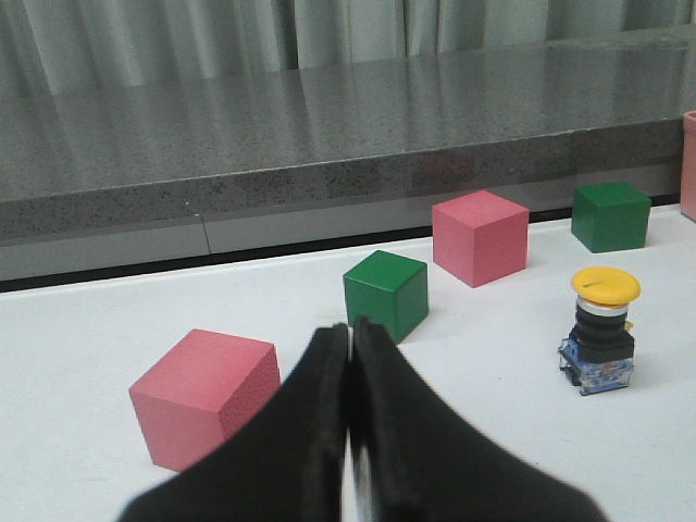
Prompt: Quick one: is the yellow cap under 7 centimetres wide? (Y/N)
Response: Y

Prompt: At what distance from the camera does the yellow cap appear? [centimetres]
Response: roughly 31.9 centimetres

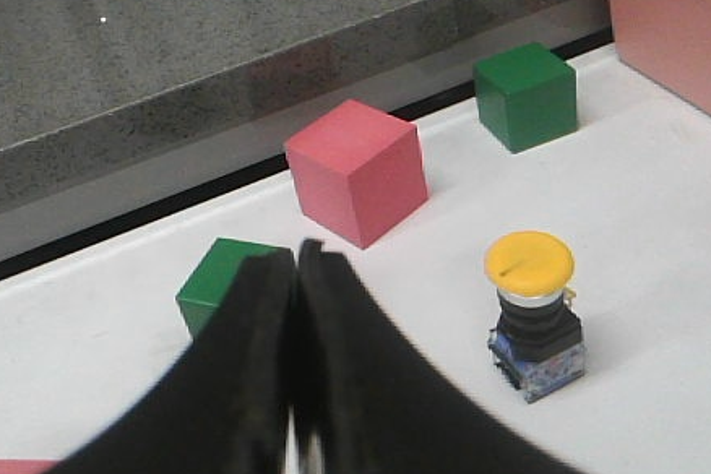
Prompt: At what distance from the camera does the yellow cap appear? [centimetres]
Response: roughly 34.9 centimetres

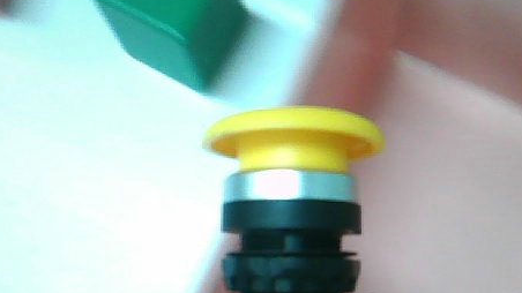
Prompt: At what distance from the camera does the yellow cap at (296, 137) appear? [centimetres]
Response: roughly 10.6 centimetres

